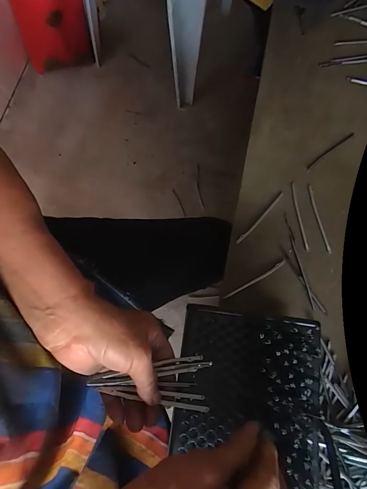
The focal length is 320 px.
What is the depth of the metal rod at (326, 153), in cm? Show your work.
Edge pixels: (305, 169), (353, 132)
Physical size ~ 9.7 cm
Apparent size = sqrt((353 - 305)**2 + (169 - 132)**2) = 61 px
Distance = focal length * physical size / apparent size = 320 * 9.7 / 61 = 50.9 cm
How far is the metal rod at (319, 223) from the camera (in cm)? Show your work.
Edge pixels: (307, 184), (329, 253)
Physical size ~ 10.8 cm
Apparent size = sqrt((329 - 307)**2 + (253 - 184)**2) = 72 px
Distance = focal length * physical size / apparent size = 320 * 10.8 / 72 = 48.0 cm
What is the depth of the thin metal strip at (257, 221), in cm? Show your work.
Edge pixels: (283, 192), (237, 244)
Physical size ~ 10.3 cm
Apparent size = sqrt((283 - 237)**2 + (244 - 192)**2) = 69 px
Distance = focal length * physical size / apparent size = 320 * 10.3 / 69 = 47.8 cm
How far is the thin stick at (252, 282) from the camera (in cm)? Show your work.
Edge pixels: (225, 299), (286, 261)
Physical size ~ 10.2 cm
Apparent size = sqrt((286 - 225)**2 + (299 - 261)**2) = 72 px
Distance = focal length * physical size / apparent size = 320 * 10.2 / 72 = 45.3 cm
